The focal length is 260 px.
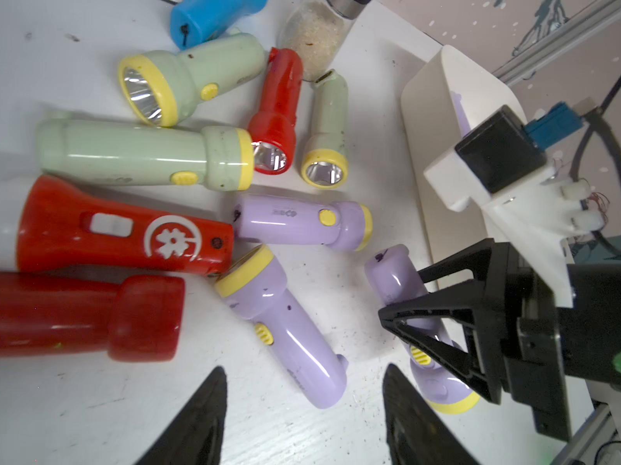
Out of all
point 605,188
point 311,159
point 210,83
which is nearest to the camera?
point 210,83

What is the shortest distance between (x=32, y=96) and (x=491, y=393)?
329 mm

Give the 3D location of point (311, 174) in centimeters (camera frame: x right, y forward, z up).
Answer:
(0.1, 25.6, 5.3)

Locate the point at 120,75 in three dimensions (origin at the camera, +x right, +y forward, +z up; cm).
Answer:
(-13.1, 17.4, 10.1)

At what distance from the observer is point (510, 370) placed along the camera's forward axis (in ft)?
0.439

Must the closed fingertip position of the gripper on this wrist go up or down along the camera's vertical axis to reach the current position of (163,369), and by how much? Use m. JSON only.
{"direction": "down", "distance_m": 0.035}

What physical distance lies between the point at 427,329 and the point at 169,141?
8.48 inches

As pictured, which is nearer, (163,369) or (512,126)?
(512,126)

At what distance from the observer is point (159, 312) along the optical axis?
0.138 m

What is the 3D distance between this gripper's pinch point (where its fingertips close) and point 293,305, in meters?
0.091

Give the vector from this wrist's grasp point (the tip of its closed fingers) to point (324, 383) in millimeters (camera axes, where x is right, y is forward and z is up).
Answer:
(12, 93, -53)

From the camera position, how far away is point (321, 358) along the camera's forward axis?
0.191m

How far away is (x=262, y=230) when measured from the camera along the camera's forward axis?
0.633 ft

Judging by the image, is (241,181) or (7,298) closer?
(7,298)

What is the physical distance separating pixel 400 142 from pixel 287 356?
12.56 inches

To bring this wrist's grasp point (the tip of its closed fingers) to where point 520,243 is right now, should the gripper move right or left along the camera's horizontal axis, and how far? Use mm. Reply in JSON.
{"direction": "right", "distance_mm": 108}

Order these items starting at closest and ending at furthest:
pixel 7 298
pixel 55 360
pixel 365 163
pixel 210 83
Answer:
pixel 7 298 < pixel 55 360 < pixel 210 83 < pixel 365 163

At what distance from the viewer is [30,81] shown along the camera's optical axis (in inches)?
6.45

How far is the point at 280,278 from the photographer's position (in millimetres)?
182

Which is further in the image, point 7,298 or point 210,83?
point 210,83

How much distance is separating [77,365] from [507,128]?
252 millimetres

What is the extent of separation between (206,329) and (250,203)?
9.1cm

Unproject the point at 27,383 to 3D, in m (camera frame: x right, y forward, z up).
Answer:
(-0.149, 0.135, -0.075)

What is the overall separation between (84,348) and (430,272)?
8.92 inches

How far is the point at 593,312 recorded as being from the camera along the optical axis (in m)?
0.130

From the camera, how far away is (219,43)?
0.681 ft

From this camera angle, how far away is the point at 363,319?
266 mm
